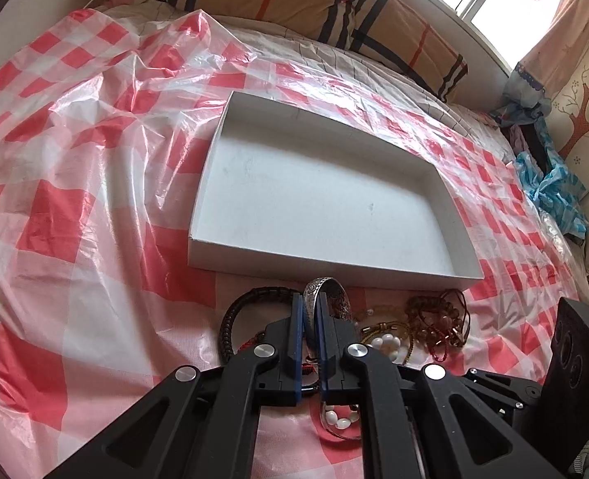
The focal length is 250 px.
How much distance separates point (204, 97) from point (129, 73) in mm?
118

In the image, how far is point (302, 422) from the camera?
122mm

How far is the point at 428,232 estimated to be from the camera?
280 mm

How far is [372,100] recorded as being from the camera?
468 millimetres

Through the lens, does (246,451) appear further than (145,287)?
No

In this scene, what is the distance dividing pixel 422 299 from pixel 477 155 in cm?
65.1

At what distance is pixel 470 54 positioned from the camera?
717 millimetres

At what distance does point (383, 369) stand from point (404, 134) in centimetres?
49.8

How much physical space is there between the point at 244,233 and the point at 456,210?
26.8 centimetres

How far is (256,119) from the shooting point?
9.79 inches

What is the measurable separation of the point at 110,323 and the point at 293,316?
10.6 centimetres

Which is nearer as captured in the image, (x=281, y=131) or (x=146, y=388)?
(x=146, y=388)

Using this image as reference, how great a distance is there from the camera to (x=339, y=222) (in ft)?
0.747

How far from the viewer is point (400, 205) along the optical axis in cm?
28.4

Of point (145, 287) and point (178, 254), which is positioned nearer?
point (145, 287)

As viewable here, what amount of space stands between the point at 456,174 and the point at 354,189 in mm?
356

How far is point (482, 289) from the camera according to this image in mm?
255

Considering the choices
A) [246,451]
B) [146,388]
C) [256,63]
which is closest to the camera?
[246,451]

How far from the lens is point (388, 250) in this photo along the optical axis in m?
0.234

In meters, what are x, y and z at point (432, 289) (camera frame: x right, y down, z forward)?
(0.137, 0.050, 0.223)

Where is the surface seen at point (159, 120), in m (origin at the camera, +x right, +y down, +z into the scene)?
(-0.138, -0.119, 0.211)

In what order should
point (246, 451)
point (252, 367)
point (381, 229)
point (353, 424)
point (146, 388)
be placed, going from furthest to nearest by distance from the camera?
point (381, 229)
point (353, 424)
point (146, 388)
point (252, 367)
point (246, 451)

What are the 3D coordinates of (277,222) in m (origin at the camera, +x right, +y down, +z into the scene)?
(-0.013, -0.013, 0.202)
